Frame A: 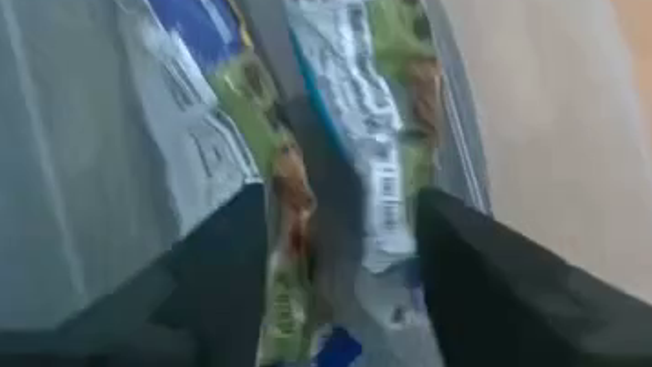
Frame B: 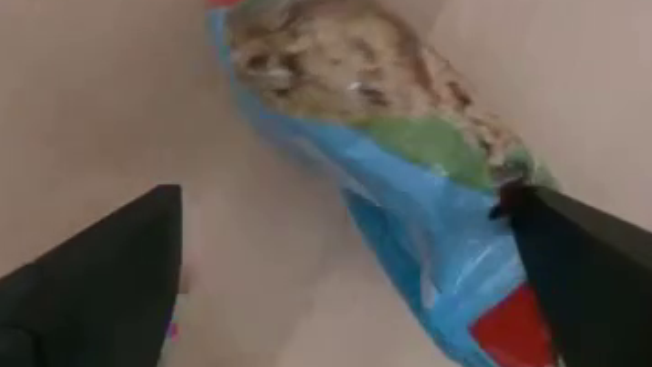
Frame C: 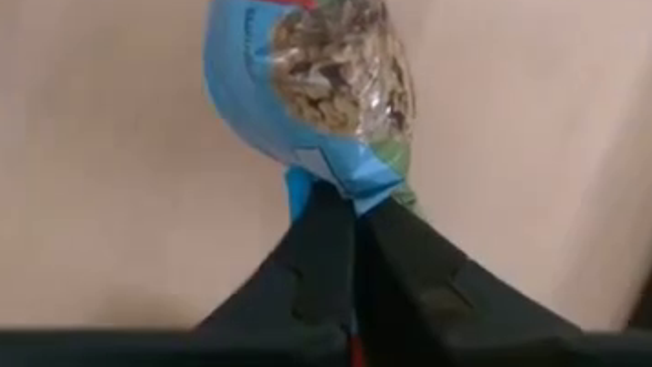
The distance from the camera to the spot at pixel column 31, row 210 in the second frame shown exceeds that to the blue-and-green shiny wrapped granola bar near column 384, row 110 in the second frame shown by 0.029m.
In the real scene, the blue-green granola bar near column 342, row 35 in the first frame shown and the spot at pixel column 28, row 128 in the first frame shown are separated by 0.103m, point to point.
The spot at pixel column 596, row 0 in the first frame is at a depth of 0.167m.
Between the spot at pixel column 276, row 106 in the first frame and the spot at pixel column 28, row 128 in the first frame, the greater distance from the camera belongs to the spot at pixel column 28, row 128 in the first frame.
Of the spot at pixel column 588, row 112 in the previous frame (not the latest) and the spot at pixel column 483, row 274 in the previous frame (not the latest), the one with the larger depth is the spot at pixel column 588, row 112 in the previous frame (not the latest).
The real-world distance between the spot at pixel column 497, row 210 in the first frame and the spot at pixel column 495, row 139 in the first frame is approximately 0.020m.
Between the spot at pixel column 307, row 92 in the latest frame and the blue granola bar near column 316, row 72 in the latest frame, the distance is 0.003m.
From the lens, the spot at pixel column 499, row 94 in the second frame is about 0.125m away.
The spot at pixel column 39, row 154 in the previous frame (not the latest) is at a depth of 0.117m.
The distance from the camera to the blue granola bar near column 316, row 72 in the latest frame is 0.090m.
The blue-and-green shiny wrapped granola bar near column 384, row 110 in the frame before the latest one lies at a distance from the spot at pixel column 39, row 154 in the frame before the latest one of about 0.073m.
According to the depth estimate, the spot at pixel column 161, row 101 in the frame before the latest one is 0.116m from the camera.
